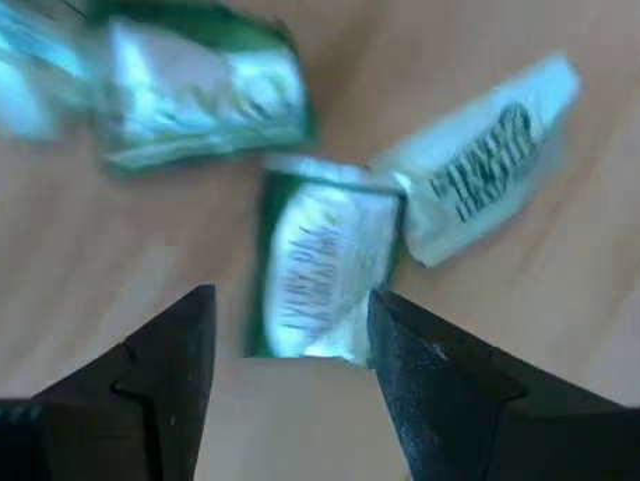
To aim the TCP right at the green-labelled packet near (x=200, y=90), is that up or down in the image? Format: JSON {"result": "up"}
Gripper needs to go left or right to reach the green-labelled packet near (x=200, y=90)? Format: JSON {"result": "left"}
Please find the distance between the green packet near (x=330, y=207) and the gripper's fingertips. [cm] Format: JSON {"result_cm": 2.8}
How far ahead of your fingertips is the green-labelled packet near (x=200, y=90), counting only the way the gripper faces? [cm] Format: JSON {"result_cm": 1.3}
